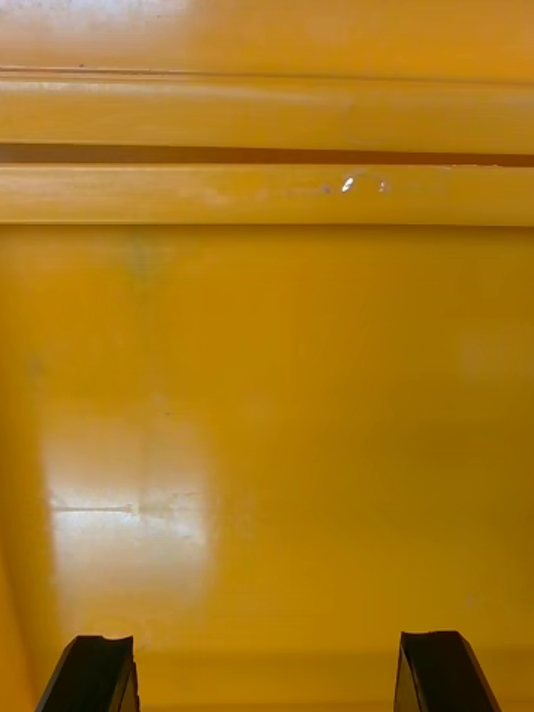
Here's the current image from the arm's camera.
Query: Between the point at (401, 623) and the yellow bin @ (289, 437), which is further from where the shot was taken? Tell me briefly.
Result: My answer is the point at (401, 623).
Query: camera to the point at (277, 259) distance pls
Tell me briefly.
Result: 22.2 centimetres or so.
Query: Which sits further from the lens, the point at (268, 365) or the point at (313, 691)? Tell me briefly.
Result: The point at (313, 691) lies farther out.
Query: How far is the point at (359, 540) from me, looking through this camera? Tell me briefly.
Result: Depth: 27.1 centimetres.
